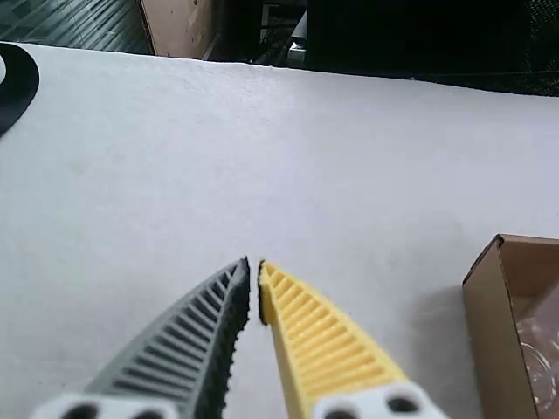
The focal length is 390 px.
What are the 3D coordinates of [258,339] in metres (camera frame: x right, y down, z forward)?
(-0.013, 0.072, 0.221)

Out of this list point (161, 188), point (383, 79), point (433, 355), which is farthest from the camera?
point (383, 79)

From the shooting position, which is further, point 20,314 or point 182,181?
point 182,181

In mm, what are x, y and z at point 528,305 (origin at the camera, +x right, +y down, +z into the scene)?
(148, 57, 236)

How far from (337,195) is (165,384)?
234mm

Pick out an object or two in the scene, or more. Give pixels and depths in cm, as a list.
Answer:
- box (493, 324): 19.7 cm

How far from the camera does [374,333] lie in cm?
22.6

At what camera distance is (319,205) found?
0.292m

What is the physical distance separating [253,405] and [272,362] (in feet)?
0.077

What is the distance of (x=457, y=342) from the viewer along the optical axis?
223 millimetres

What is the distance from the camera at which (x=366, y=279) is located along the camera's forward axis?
0.820 ft

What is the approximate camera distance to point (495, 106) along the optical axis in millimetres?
387

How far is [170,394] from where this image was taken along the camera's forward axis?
0.255 feet

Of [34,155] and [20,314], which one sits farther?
[34,155]

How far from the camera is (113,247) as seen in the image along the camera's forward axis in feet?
0.860

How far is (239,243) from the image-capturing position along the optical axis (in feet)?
0.876

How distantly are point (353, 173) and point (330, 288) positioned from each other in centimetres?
11.0
